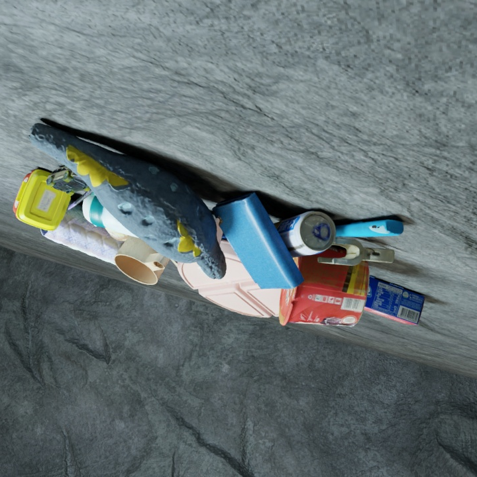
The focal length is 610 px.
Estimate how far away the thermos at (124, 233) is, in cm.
96.0
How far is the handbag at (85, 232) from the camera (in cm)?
117.6
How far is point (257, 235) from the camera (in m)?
0.772
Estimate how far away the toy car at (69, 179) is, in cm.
91.0
